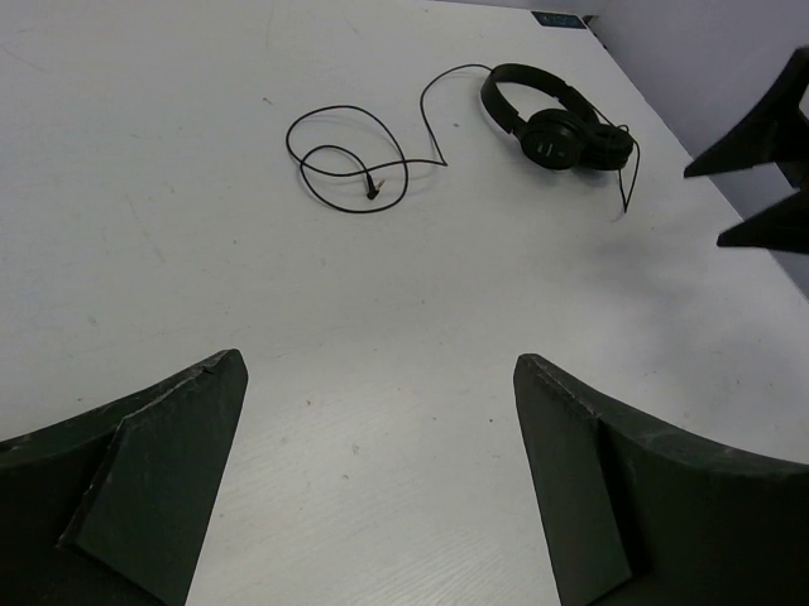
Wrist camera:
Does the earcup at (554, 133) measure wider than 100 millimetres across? No
